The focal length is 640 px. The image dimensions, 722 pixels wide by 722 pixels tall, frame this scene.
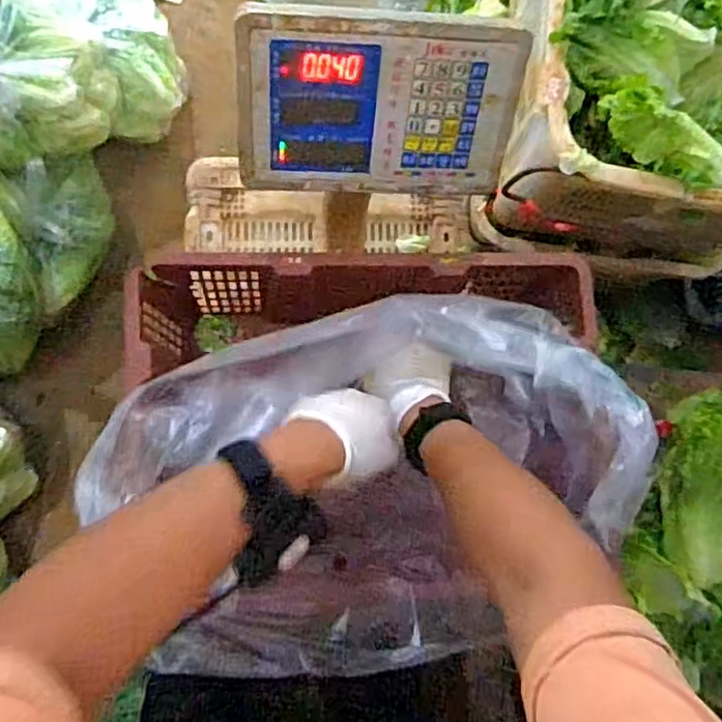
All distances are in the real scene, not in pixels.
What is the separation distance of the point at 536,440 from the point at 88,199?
979mm

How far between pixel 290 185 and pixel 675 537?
0.658 meters

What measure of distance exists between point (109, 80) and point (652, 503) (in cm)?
116.4

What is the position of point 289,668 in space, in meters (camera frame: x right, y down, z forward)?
(-0.053, 0.227, 0.472)

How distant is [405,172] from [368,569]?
0.368m

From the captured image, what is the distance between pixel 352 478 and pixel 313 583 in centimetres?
16.7

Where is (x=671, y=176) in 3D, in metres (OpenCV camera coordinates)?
(0.356, -0.211, 0.738)

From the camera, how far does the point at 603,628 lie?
13.81 inches

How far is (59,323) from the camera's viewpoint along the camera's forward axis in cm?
124.0

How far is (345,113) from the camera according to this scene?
55.0 centimetres

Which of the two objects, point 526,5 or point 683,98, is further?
point 526,5

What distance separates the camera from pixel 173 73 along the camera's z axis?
1260mm

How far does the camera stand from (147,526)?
36.2 cm

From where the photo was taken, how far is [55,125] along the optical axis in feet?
3.652

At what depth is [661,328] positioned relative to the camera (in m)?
1.466

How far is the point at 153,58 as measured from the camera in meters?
1.218

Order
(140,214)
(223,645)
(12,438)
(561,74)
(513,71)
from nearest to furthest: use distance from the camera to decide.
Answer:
(223,645)
(513,71)
(561,74)
(12,438)
(140,214)

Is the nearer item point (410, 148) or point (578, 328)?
point (410, 148)

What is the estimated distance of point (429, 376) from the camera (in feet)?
2.102

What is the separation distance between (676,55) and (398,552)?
669 mm

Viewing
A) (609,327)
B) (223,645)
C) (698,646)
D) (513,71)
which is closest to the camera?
(223,645)

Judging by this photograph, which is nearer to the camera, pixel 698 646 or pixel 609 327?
pixel 698 646

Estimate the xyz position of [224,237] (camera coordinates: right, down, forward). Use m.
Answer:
(-0.183, -0.165, 0.860)
